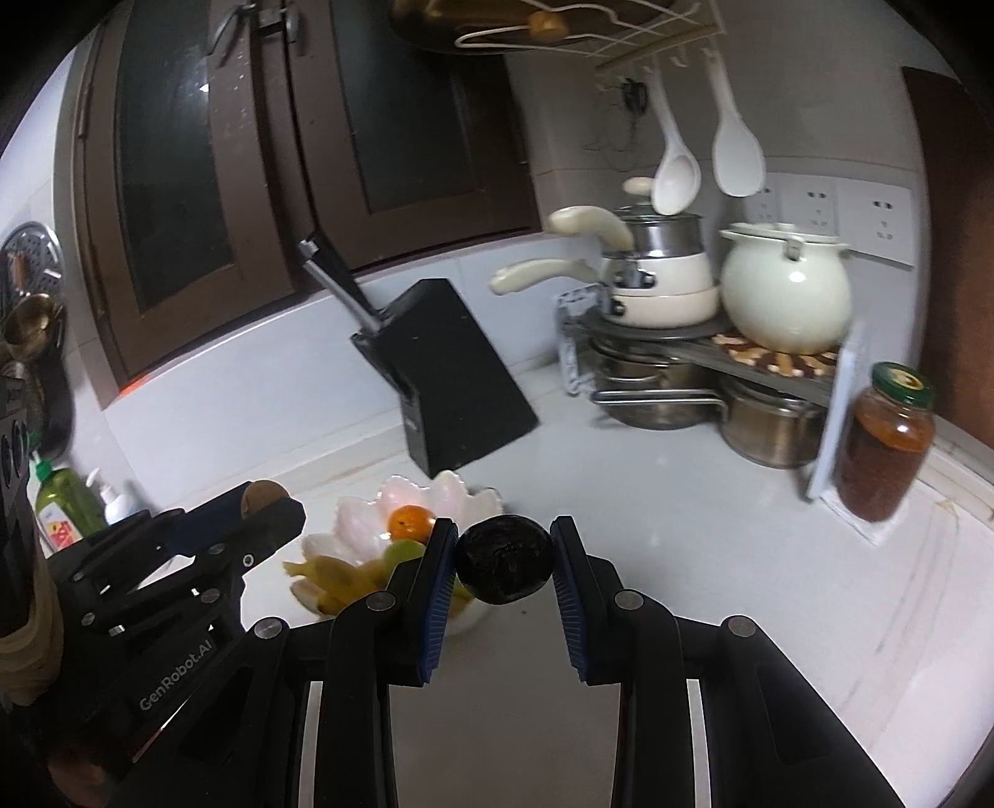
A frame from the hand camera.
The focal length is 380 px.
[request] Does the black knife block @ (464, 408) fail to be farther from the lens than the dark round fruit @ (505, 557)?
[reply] No.
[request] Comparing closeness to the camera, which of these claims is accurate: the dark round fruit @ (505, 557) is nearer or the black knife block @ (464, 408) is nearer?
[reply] The dark round fruit is nearer.
